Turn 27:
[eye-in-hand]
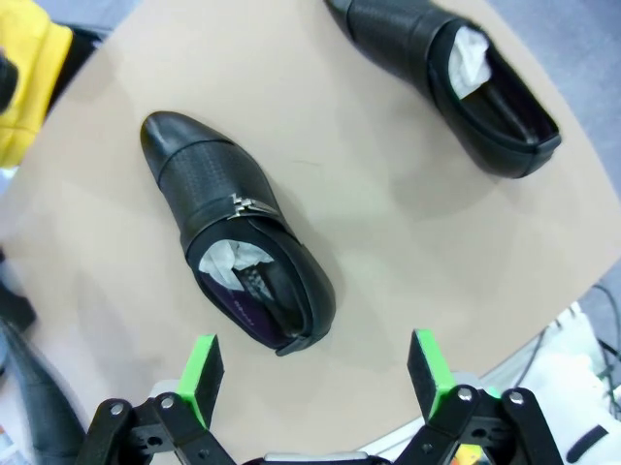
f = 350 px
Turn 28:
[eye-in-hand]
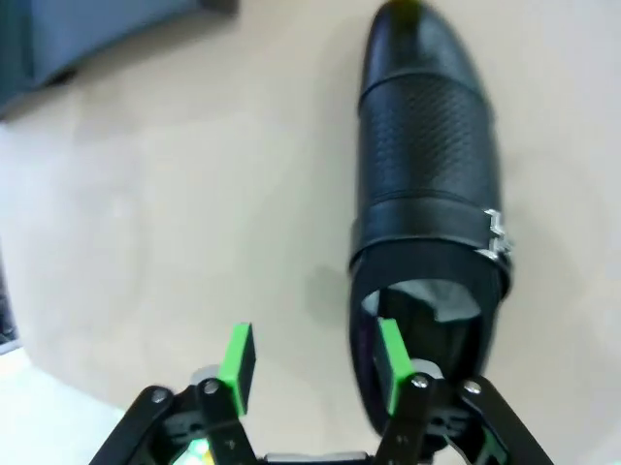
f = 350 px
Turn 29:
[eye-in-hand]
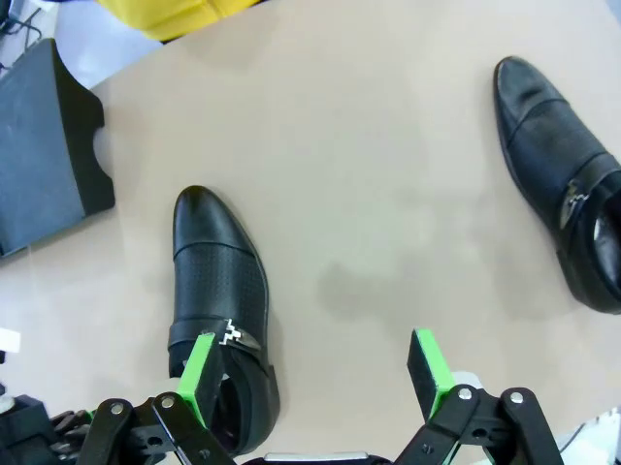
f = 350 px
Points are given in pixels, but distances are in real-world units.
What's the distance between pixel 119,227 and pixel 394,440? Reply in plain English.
Taking depth into account, pixel 119,227 and pixel 394,440 are 41cm apart.
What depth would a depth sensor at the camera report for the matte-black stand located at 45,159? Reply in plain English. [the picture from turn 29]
In camera coordinates, the matte-black stand located at 45,159 has a depth of 34cm.
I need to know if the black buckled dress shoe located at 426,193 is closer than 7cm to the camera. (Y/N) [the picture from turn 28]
N
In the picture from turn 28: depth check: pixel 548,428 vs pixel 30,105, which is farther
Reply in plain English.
Seen from the camera, of pixel 548,428 and pixel 30,105 the further one is pixel 30,105.
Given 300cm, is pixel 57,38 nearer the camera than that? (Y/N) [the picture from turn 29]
Y
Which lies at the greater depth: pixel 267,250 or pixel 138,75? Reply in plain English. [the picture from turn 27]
Of pixel 267,250 and pixel 138,75, the more remote from the camera is pixel 138,75.
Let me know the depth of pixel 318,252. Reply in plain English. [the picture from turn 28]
The estimated depth of pixel 318,252 from the camera is 25cm.
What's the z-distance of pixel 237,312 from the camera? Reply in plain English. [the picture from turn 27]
The camera is separated from pixel 237,312 by 28cm.
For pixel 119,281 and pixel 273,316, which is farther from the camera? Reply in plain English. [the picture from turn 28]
Of pixel 119,281 and pixel 273,316, the one sitting further away is pixel 119,281.
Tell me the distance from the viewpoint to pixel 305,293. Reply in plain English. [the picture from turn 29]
The picture puts pixel 305,293 at a depth of 35cm.
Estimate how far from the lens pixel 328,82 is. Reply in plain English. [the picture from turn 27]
The z-distance from the camera to pixel 328,82 is 32cm.
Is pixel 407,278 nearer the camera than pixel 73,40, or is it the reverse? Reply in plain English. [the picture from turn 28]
Out of pixel 407,278 and pixel 73,40, closest to the camera is pixel 407,278.
